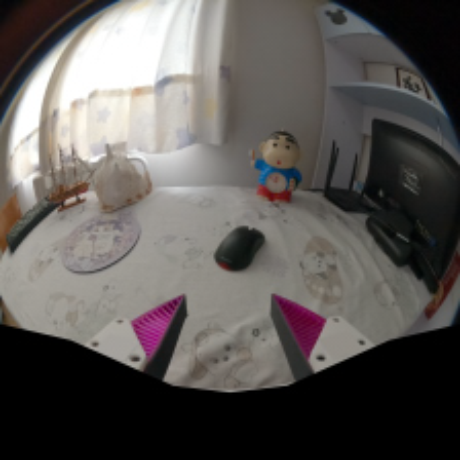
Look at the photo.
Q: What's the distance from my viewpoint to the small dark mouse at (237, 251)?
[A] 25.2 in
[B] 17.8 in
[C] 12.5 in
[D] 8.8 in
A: C
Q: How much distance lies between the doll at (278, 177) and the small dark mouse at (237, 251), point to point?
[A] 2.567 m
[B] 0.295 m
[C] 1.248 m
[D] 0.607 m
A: B
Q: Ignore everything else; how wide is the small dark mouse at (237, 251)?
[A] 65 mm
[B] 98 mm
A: A
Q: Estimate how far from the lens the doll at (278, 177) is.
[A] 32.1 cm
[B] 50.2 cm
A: B
